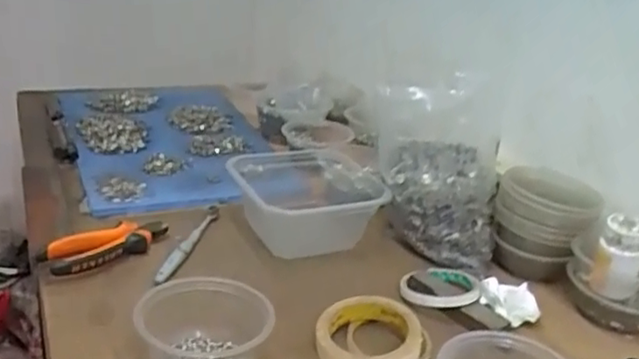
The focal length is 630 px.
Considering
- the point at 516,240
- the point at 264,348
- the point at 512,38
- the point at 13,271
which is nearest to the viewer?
the point at 264,348

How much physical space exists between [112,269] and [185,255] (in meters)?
0.081

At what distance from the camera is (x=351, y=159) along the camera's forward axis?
0.966 meters

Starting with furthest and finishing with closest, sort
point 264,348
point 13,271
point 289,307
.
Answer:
point 13,271, point 289,307, point 264,348

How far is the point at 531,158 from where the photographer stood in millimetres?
943

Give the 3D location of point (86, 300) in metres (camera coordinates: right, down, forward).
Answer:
(-0.235, 0.122, 0.632)

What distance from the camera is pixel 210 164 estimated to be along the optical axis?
946 mm

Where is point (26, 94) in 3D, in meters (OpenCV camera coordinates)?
(-0.514, -0.150, 1.101)

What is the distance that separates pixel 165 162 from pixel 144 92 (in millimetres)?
305

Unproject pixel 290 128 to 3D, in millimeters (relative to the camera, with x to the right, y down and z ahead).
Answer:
(-48, -85, 1036)

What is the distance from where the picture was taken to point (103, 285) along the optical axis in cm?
65.6

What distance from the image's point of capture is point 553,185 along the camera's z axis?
2.536 feet

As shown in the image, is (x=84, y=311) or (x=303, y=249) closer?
(x=84, y=311)

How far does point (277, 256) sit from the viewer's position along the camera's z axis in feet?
2.466

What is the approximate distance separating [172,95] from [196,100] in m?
0.047

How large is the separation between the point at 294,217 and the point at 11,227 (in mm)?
1113

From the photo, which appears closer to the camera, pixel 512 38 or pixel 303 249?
pixel 303 249

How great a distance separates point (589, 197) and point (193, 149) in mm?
582

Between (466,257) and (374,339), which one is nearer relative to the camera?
(374,339)

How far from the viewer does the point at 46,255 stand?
66.5cm

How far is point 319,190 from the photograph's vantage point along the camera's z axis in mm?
933

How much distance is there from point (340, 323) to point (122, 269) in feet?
0.812

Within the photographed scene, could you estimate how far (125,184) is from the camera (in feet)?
2.722
